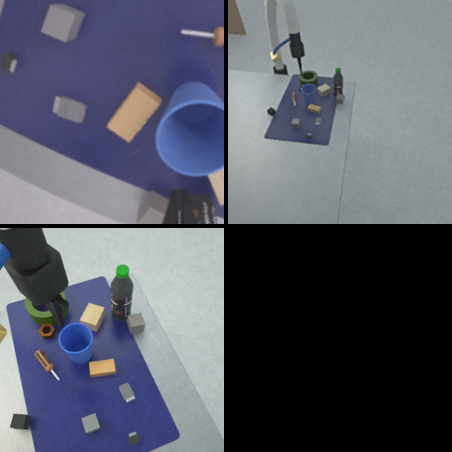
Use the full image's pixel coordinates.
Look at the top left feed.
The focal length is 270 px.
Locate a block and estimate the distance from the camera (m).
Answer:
(134, 112), 0.318 m

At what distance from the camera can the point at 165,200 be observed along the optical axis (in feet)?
1.241

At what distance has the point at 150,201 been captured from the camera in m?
0.363

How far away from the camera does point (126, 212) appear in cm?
41.7

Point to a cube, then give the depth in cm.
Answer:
[62, 22], 28.6 cm

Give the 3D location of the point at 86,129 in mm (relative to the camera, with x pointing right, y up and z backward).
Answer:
(-36, -24, -369)

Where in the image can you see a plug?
[70,109]

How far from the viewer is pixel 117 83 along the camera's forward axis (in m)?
0.333

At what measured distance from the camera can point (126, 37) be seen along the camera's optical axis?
30.9 cm

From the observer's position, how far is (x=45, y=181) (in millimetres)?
427

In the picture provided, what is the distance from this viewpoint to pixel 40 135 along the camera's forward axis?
39.0 centimetres

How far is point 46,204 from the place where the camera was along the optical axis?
5.327 ft

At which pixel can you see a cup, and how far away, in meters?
[197, 132], 0.308 meters
